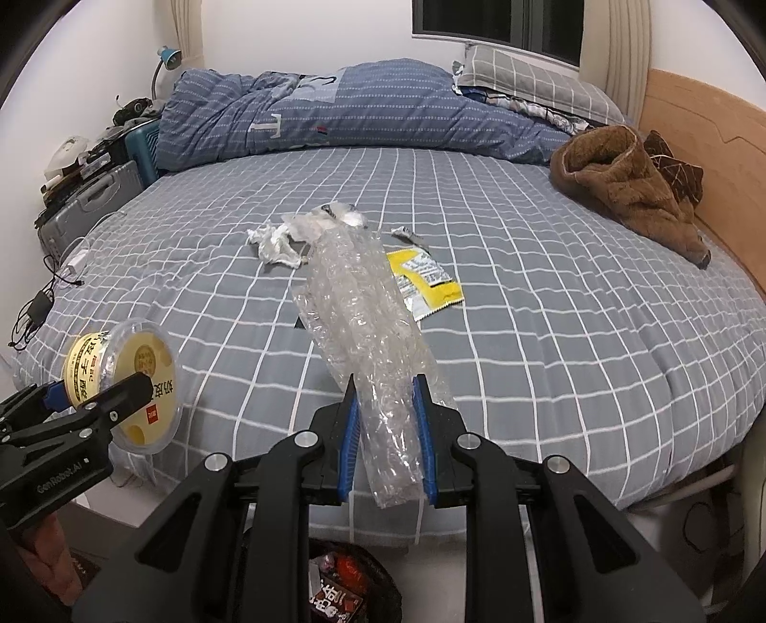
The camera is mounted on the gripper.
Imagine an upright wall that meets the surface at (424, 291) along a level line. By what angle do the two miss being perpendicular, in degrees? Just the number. 14
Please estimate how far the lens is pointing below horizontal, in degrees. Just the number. 44
